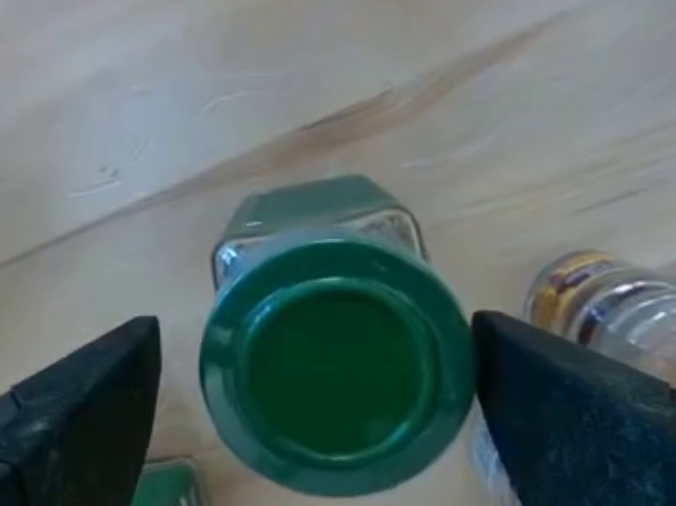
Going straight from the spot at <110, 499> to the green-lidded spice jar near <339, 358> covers 39 mm.
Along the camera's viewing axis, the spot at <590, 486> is 79 mm out.
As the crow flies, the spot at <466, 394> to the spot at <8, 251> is 167 mm.
